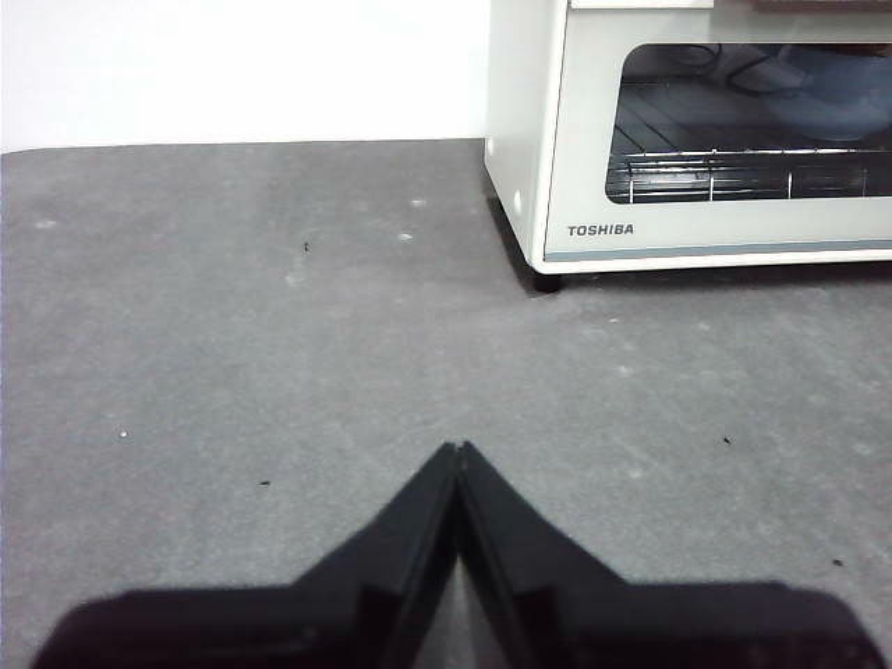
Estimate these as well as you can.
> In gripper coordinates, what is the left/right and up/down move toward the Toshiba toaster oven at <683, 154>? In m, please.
right by 0.133 meters; up by 0.040 meters
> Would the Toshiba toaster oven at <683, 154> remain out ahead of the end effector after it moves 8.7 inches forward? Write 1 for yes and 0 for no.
1
